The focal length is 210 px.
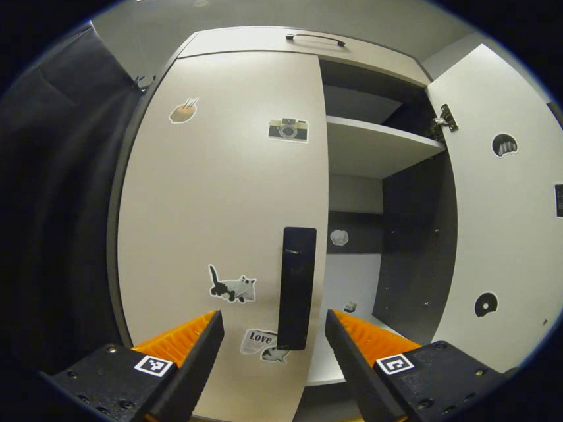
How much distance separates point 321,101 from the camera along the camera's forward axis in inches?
9.44

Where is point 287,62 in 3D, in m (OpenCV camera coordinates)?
(0.012, -0.264, 0.251)

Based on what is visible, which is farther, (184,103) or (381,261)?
(381,261)

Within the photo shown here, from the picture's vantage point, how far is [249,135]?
22.4 centimetres

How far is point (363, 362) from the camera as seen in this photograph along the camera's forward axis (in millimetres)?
68

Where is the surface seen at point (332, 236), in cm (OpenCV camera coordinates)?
(12.8, 7.0, 51.4)

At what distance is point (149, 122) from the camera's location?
0.217 m

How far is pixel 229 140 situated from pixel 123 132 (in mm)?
163

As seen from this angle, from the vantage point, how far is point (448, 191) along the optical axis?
0.883 ft

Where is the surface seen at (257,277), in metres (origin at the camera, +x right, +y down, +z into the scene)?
(-0.024, 0.078, 0.206)

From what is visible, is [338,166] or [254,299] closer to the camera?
[254,299]

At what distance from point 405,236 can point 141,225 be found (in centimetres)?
48.4

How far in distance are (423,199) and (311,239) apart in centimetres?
30.9

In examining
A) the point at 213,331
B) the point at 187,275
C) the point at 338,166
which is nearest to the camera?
the point at 213,331

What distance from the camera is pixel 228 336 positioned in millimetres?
196

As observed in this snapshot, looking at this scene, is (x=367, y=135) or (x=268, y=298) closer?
(x=268, y=298)

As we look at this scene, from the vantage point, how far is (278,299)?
205mm

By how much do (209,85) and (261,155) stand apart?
0.153m

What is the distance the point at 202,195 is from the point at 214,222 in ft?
0.116

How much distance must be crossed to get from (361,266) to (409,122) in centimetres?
42.4

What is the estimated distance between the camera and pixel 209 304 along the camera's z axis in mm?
198

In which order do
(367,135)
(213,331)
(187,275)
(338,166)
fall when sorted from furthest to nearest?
(338,166) > (367,135) > (187,275) > (213,331)

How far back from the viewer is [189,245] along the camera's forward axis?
203 mm
